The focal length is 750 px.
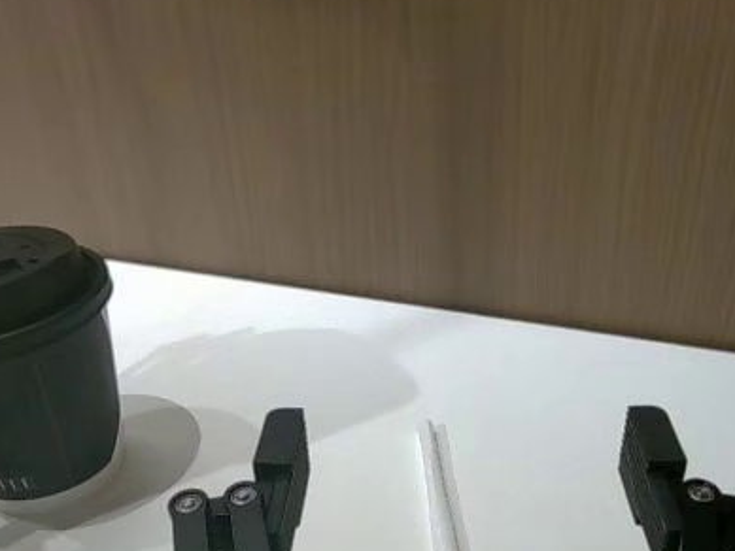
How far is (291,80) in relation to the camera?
43.2 cm

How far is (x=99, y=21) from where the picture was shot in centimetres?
46.7

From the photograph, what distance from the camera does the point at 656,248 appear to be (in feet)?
1.271

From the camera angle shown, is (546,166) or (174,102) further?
(174,102)

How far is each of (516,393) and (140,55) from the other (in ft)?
0.984

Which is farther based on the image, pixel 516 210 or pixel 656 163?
pixel 516 210

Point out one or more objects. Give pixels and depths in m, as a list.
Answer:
- straw [443,506]: 0.317 m

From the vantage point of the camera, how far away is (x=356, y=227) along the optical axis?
45.5cm

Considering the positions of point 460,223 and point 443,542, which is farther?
point 460,223

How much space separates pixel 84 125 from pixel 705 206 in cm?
38.6

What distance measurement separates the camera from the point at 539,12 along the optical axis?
1.201ft

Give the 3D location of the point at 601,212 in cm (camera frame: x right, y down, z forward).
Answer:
(12.5, -3.4, 39.2)

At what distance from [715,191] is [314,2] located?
231 millimetres

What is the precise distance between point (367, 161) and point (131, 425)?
7.61 inches

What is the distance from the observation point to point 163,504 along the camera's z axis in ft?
1.067

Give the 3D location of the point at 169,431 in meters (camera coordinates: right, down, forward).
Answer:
(-0.098, 0.078, 0.369)

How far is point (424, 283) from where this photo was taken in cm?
45.3

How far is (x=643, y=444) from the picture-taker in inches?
6.21
